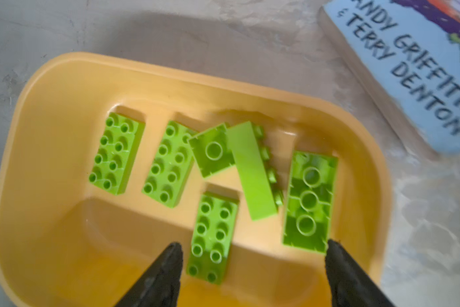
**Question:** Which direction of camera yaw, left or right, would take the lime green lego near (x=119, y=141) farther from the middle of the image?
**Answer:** right

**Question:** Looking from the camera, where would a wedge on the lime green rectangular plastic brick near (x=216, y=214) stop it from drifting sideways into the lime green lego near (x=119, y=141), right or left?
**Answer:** left

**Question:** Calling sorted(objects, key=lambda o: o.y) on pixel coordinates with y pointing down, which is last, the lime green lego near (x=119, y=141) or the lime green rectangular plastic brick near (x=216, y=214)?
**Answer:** the lime green rectangular plastic brick

